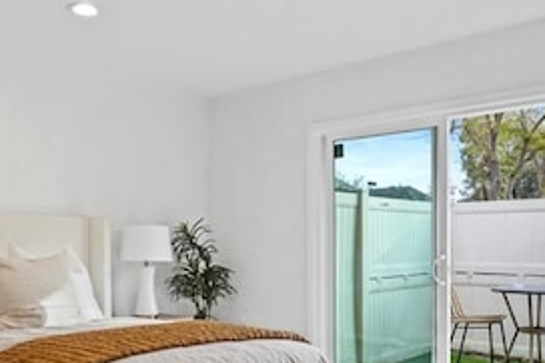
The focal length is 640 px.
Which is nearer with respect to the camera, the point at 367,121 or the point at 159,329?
the point at 159,329

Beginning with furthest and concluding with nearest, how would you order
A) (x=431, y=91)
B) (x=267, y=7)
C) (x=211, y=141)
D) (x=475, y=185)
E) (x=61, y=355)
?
(x=475, y=185) > (x=211, y=141) > (x=431, y=91) > (x=267, y=7) > (x=61, y=355)

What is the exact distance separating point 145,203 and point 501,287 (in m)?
2.92

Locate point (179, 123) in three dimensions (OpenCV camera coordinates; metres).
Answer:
(-0.75, -0.46, 5.12)

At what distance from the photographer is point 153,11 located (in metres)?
3.40

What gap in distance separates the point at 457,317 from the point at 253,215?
1.81 metres

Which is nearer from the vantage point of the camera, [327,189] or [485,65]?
[485,65]

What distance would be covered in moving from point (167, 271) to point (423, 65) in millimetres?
2445

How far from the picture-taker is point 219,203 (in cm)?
517

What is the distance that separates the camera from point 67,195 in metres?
4.27

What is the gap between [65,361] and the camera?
2185mm

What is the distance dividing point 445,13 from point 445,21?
0.12 metres

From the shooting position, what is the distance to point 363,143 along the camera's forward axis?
4483mm

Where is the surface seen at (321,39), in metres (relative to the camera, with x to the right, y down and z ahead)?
(0.29, -0.84, 3.88)

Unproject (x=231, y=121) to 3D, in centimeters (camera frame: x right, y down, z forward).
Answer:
(-34, -47, 516)

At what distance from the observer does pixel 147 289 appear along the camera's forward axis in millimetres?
4429

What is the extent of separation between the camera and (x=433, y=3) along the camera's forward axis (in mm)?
3331

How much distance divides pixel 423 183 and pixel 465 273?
2431 millimetres

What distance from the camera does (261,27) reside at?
3655 millimetres

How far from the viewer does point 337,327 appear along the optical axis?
4.56 metres

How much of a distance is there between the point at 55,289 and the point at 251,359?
1367mm

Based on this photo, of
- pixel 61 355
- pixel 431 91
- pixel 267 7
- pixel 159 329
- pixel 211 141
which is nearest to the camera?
pixel 61 355

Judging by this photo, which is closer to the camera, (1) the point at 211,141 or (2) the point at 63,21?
(2) the point at 63,21
